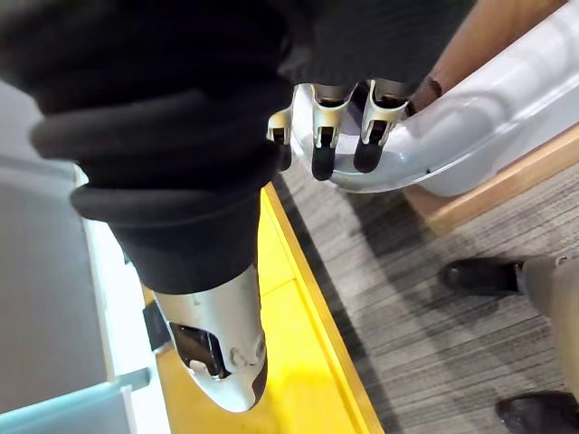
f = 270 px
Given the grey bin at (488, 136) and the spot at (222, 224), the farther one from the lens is the grey bin at (488, 136).
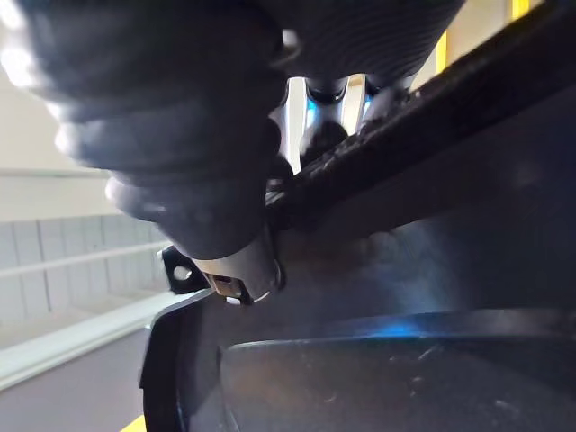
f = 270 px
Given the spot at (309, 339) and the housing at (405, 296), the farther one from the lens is the spot at (309, 339).
